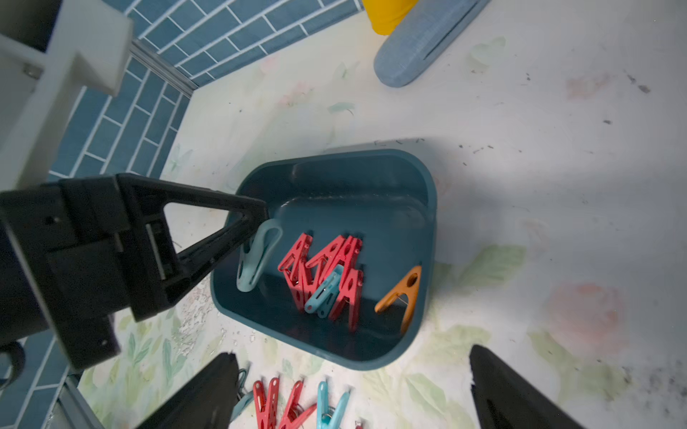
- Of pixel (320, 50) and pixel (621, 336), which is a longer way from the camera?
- pixel (320, 50)
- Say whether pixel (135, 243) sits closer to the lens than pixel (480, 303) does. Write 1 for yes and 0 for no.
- 1
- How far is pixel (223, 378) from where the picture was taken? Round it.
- 0.09 m
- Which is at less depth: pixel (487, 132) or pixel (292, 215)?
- pixel (487, 132)
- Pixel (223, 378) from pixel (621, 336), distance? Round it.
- 0.24 m
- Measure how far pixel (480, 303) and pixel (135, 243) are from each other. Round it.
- 0.23 m
